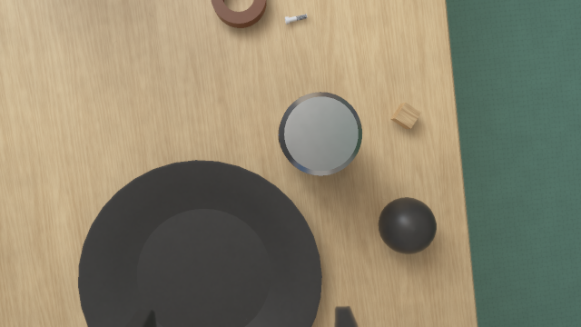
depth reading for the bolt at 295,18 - 46.3 centimetres
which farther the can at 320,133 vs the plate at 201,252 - the plate
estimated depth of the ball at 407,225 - 42.9 centimetres
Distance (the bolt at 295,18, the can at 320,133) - 16.6 centimetres
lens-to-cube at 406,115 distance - 45.9 centimetres
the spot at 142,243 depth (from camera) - 47.2 centimetres
